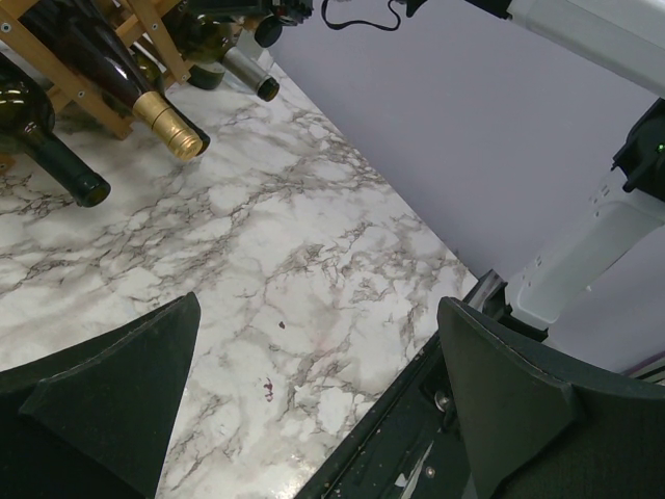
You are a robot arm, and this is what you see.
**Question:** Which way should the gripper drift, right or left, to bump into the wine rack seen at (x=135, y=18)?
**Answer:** Left.

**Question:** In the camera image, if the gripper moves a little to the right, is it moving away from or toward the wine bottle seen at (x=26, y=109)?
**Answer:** Away from.

